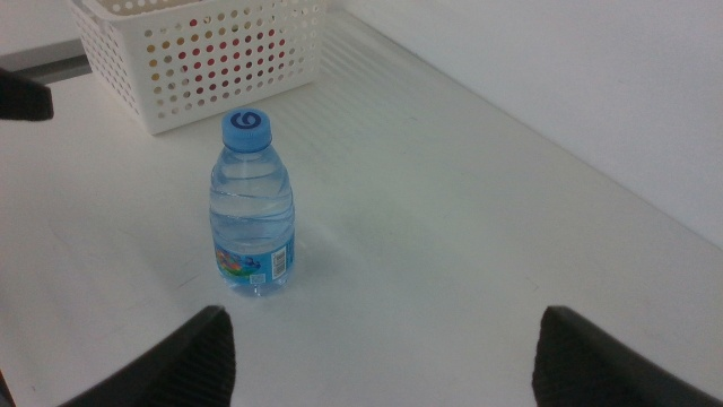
Question: Determine whether the blue cap located at (244,124) is wider than 2 centimeters. (yes/no)
Answer: yes

Question: Before I do anything, I need to know how wide the bottle located at (252,197) is.
Answer: 6.0 centimeters

